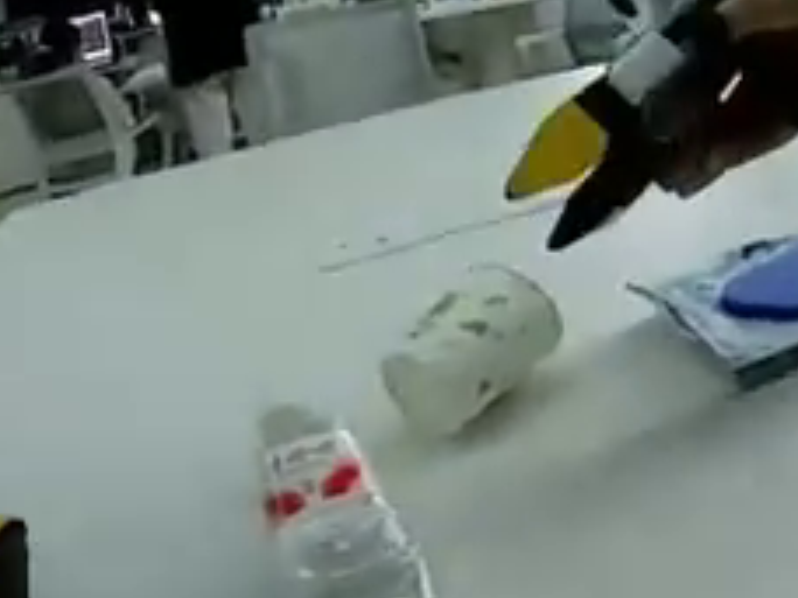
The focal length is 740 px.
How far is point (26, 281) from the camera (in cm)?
72.5
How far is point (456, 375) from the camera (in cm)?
35.8
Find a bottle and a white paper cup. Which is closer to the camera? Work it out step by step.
Bottle: at (358, 575), depth ~ 22.9 cm
White paper cup: at (481, 337), depth ~ 36.9 cm
Compare the depths: 22.9 < 36.9
Answer: bottle
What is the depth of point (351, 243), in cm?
67.4
